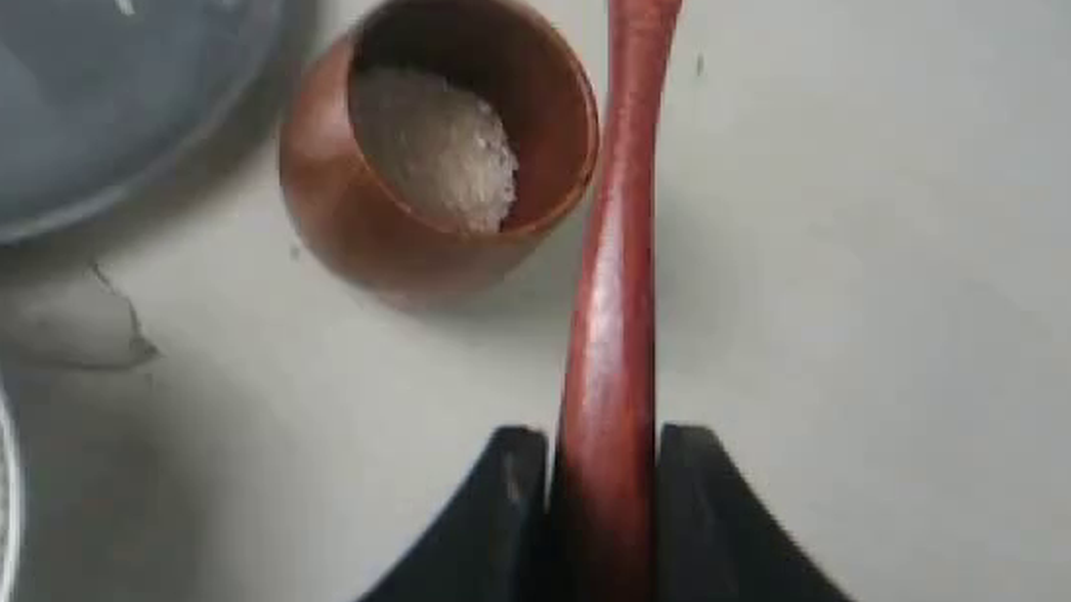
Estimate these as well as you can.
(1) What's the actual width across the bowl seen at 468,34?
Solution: 8.5 cm.
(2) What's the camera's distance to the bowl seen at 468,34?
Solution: 25.5 cm.
